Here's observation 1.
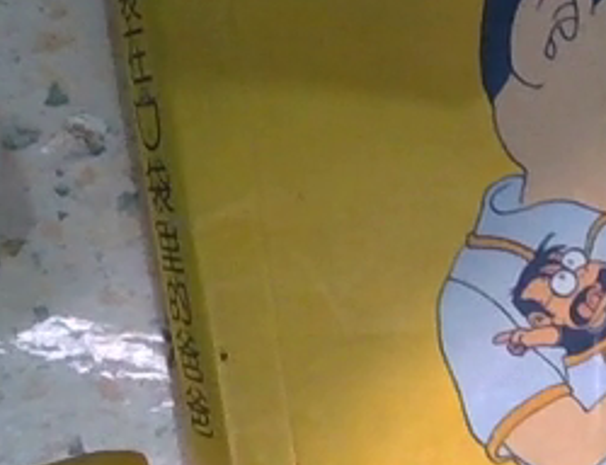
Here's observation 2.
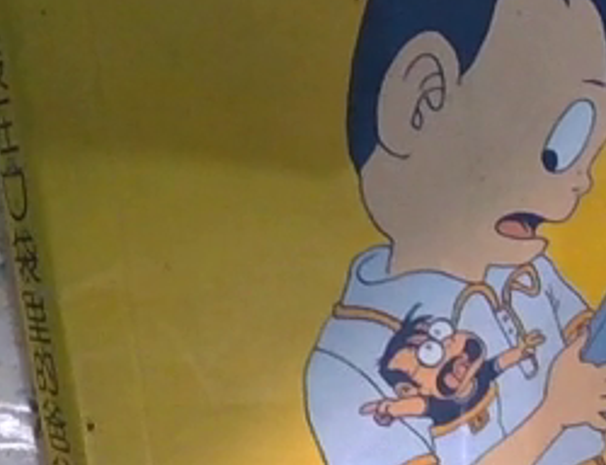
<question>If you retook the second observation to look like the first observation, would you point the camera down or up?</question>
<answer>Down.</answer>
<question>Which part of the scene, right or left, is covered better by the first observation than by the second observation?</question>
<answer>Left.</answer>
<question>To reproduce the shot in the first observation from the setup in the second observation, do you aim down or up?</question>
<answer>Down.</answer>
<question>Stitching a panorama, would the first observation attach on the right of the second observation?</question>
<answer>No.</answer>
